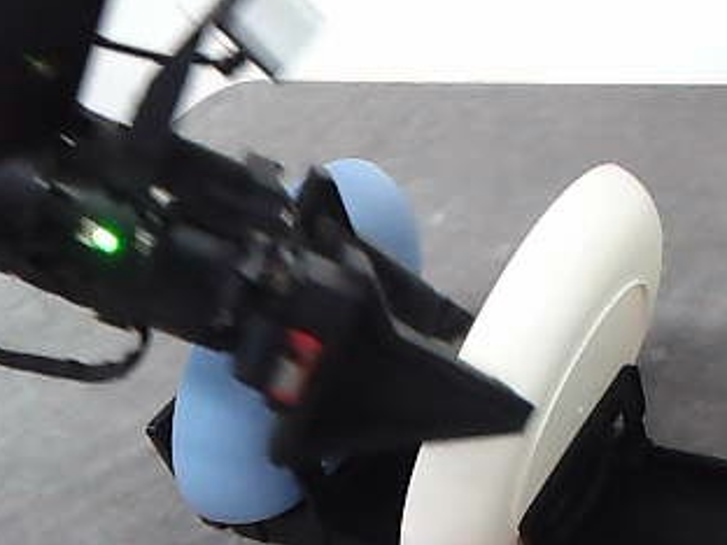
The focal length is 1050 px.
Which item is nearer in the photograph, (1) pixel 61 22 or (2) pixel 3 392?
(1) pixel 61 22

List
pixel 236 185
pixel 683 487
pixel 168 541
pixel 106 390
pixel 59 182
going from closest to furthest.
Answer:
pixel 59 182, pixel 236 185, pixel 683 487, pixel 168 541, pixel 106 390

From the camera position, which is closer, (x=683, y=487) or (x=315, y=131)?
(x=683, y=487)

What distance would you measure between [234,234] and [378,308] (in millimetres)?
55

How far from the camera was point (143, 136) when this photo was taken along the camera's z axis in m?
0.338

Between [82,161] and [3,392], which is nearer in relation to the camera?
[82,161]

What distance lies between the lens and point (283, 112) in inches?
41.40

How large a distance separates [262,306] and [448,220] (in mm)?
465

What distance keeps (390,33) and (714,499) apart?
614mm

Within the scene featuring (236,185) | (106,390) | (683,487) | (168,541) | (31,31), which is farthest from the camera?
(106,390)

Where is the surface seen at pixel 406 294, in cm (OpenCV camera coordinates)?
(1.8, 0.9, 43.7)

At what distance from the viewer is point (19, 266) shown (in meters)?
0.339

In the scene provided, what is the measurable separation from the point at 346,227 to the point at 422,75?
0.619m

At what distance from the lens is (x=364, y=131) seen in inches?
37.76

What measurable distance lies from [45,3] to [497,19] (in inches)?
25.63

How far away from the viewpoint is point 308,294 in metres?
0.324

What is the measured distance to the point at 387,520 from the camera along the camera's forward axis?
54.1 centimetres

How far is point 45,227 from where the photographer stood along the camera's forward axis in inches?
13.01

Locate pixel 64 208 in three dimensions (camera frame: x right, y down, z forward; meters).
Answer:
(-0.092, -0.019, 0.329)

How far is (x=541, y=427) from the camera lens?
14.70 inches

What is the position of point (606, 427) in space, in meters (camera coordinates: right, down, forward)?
(0.113, 0.072, 0.482)

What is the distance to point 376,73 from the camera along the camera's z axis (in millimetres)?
1034

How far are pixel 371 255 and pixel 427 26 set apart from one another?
0.575m
